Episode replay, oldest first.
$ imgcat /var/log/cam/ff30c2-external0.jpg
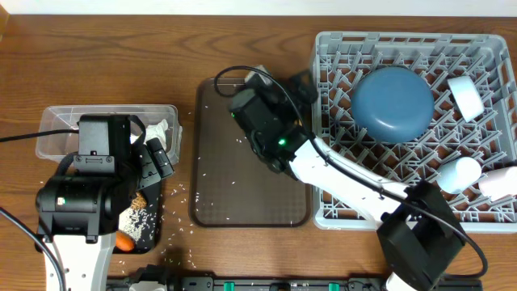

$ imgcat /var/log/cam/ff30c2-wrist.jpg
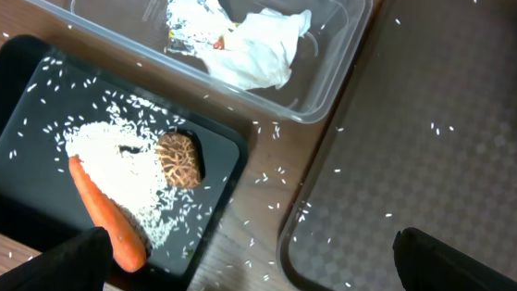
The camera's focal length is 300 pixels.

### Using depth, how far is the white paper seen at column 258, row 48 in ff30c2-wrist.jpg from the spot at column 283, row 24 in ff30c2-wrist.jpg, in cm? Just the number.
3.7

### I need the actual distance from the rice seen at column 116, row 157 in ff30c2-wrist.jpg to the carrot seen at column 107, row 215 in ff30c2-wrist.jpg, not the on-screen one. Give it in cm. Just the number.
6.3

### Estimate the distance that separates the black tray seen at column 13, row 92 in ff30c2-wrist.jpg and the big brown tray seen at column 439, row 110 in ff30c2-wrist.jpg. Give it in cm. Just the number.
48.1

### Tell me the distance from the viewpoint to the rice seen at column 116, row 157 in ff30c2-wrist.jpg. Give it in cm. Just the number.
33.3

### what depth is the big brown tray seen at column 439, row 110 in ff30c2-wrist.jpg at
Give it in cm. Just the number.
34.8

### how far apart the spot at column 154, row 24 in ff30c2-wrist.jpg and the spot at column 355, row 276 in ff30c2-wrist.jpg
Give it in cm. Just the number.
36.4

